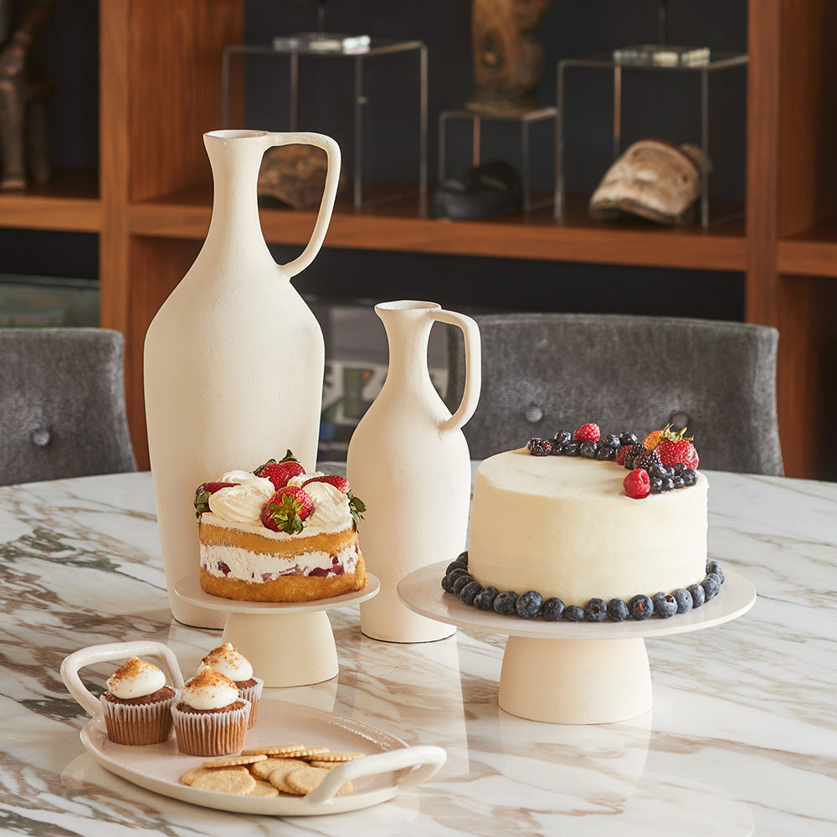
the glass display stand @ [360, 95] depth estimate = 13 feet
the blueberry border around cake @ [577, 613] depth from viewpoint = 6 feet
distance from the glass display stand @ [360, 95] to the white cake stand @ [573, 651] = 7 feet
